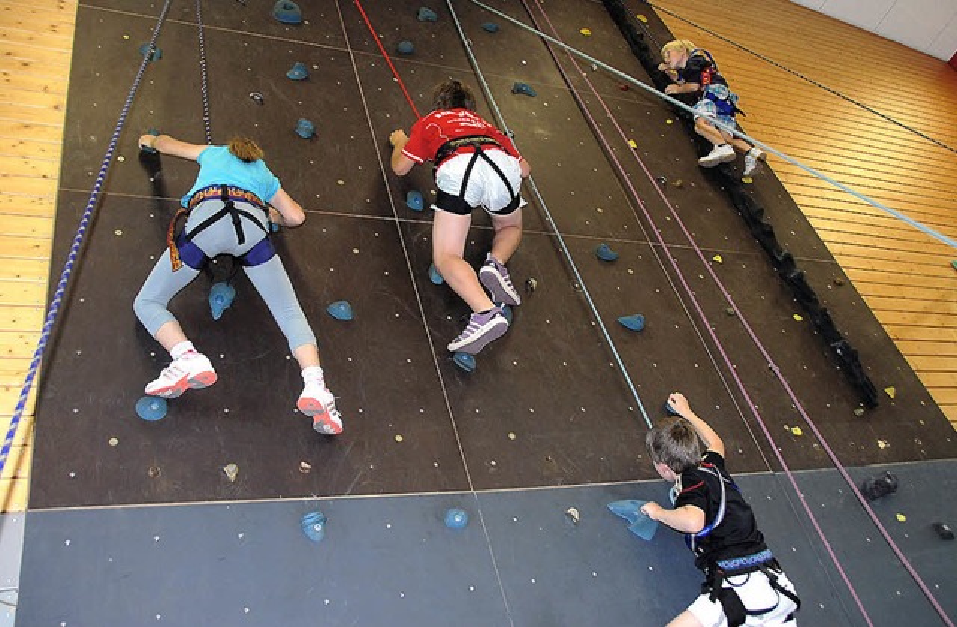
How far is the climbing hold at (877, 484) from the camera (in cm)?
292.8
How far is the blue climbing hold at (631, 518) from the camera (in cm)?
239.8
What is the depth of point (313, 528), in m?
1.966
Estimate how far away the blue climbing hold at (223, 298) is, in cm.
235.4
